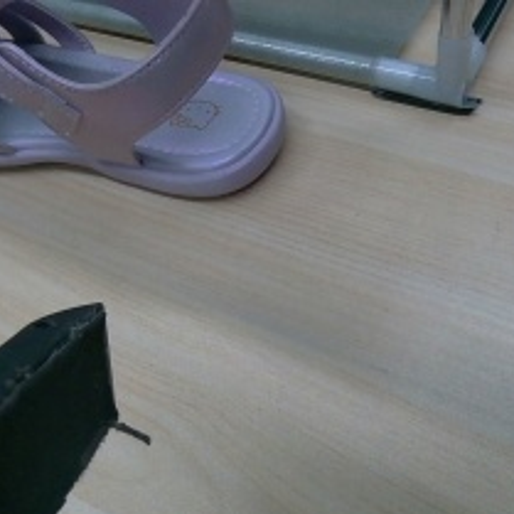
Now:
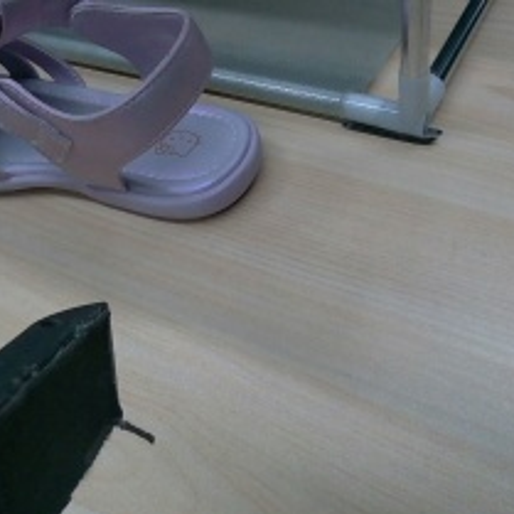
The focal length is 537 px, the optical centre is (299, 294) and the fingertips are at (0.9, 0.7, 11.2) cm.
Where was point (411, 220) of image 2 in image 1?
[450, 199]
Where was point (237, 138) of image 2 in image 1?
[259, 109]
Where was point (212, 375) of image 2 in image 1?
[236, 367]
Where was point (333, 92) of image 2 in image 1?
[363, 57]
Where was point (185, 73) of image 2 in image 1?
[203, 37]
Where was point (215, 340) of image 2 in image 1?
[238, 330]
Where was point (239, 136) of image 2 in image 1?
[262, 106]
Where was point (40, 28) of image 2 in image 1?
out of view
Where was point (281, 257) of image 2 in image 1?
[308, 239]
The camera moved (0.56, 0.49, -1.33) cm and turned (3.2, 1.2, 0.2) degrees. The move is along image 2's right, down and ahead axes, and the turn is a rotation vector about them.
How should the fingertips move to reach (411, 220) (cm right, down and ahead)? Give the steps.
In image 1: (450, 199)
Lens distortion: small
Corrected for the turn = (450, 199) rotated by (-3.2, -1.2, -0.2) degrees = (436, 230)
Parallax in x = 436 − 411 = 25 px
Pixels from centre = 436 − 299 = 137 px
Depth = (focal length × move right − pixels from centre × move ahead) ÷ parallax = (537 × 0.56 − 137 × (-1.33)) ÷ 25 = (300.72 − (-182.21)) ÷ 25 = 482.93 ÷ 25 = 19.3 cm
Right of the camera = (x − centre x) × depth ÷ focal length = (411 − 299) × 19.3 ÷ 537 = 4.0 cm
Down from the camera = (y − centre y) × depth ÷ focal length = (220 − 294) × 19.3 ÷ 537 = -2.7 cm
Offset = (right, down, depth) − fingertips = (4.0, -2.7, 19.3) − (0.9, 0.7, 11.2) = (3.1, -3.4, 8.1) cm
If I closed now, would that point be between the fingertips? no
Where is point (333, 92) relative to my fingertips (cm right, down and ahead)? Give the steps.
In image 1: (363, 57)
Lens distortion: small
Corrected for the turn = (363, 57) rotated by (-3.2, -1.2, -0.2) degrees = (350, 92)
Parallax in x = 350 − 333 = 17 px
Pixels from centre = 350 − 299 = 51 px
Depth = (focal length × move right − pixels from centre × move ahead) ÷ parallax = (537 × 0.56 − 51 × (-1.33)) ÷ 17 = (300.72 − (-67.83)) ÷ 17 = 368.55 ÷ 17 = 21.7 cm
Right of the camera = (x − centre x) × depth ÷ focal length = (333 − 299) × 21.7 ÷ 537 = 1.4 cm
Down from the camera = (y − centre y) × depth ÷ focal length = (92 − 294) × 21.7 ÷ 537 = -8.2 cm
Offset = (right, down, depth) − fingertips = (1.4, -8.2, 21.7) − (0.9, 0.7, 11.2) = (0.5, -8.9, 10.5) cm
If I closed now, would that point be between the fingertips? no
